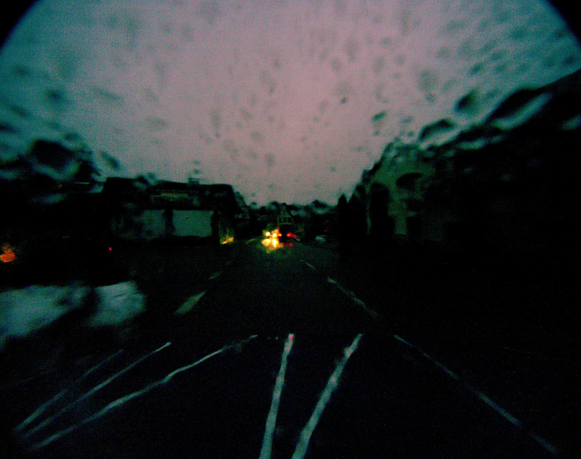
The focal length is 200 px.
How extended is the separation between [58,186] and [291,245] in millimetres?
60357

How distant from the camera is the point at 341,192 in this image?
52.5ft

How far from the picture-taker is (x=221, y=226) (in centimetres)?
2139

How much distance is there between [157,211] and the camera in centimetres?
2067

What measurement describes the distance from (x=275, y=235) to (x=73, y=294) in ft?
122

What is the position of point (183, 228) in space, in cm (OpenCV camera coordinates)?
(-1163, -31, 2185)

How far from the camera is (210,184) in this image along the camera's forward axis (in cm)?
3644

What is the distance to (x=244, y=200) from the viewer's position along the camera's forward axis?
5045cm

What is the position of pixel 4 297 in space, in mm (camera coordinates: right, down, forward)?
(-7003, 1608, 4977)

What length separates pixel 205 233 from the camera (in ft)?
75.4

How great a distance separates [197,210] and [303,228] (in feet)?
155

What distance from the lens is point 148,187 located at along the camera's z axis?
31.2m

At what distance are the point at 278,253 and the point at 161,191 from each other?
2452cm

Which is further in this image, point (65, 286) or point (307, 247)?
point (307, 247)

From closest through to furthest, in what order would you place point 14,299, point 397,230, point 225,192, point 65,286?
point 14,299 < point 65,286 < point 397,230 < point 225,192

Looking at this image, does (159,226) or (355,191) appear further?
(355,191)

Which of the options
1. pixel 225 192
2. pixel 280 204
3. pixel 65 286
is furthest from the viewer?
pixel 280 204

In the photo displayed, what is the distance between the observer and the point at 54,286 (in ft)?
18.4

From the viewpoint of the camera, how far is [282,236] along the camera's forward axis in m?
33.7

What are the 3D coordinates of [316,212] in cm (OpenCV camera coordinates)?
(906, -705, 7562)

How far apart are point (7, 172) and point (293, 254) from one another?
53151mm

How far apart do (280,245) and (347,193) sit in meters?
9.83

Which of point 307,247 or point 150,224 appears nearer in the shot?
point 307,247
